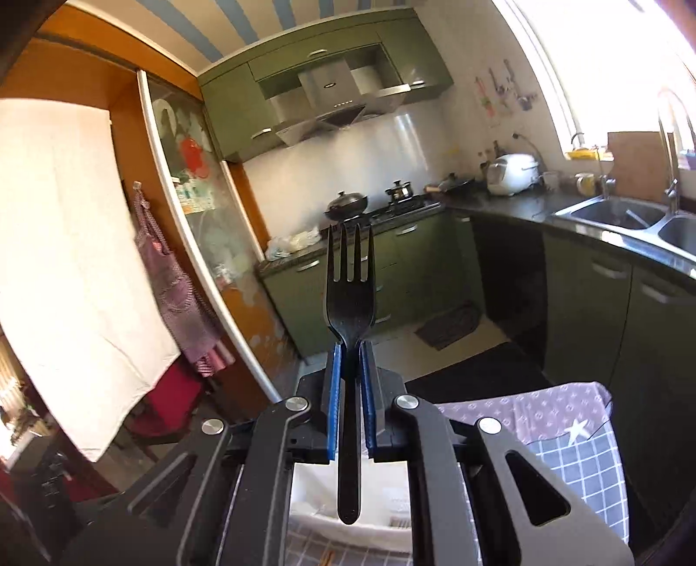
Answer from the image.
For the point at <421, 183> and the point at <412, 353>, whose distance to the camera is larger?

The point at <421, 183> is deeper.

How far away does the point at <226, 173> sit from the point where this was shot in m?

Approximately 1.63 metres.

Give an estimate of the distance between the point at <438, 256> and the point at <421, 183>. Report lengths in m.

Around 0.73 metres, point to point.

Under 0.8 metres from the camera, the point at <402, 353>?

Nope

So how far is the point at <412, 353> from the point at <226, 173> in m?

My estimate is 1.75 metres.

